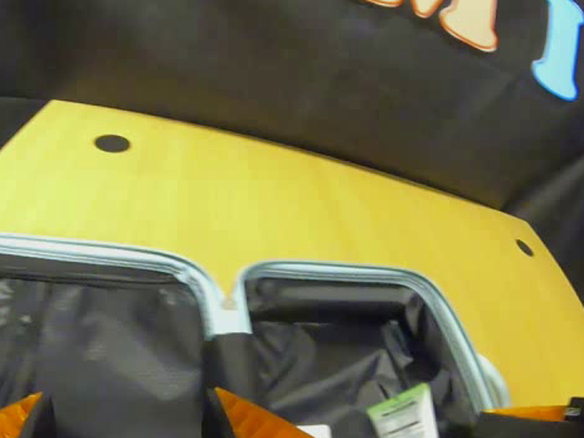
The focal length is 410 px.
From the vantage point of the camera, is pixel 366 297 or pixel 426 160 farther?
pixel 426 160

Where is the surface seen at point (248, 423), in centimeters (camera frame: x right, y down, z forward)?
(-0.9, 7.4, 11.5)

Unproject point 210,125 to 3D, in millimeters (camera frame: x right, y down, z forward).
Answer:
(-131, -183, 664)

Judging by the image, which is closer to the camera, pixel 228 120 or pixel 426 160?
pixel 228 120

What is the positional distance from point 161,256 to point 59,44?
1.569ft

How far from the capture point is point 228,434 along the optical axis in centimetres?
10.6

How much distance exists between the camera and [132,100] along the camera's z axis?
60.3 cm

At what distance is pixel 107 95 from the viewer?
1.916 feet

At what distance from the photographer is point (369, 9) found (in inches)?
22.11

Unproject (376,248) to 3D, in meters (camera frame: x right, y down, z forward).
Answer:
(0.121, 0.044, 0.558)

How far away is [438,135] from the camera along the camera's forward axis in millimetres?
748

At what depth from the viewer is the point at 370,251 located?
1.789 feet

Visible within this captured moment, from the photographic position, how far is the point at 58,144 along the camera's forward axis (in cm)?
48.4

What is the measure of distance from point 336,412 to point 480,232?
607mm

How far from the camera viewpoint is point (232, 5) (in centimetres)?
52.6

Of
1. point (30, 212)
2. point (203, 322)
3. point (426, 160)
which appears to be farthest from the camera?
point (426, 160)

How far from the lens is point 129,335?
0.833 feet

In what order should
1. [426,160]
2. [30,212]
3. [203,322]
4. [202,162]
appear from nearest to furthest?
[203,322]
[30,212]
[202,162]
[426,160]

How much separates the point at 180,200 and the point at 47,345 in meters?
0.284

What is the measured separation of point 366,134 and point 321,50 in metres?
0.192

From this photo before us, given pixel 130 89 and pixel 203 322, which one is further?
pixel 130 89

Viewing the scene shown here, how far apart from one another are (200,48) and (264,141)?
0.714ft

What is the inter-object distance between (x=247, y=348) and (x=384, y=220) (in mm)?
430
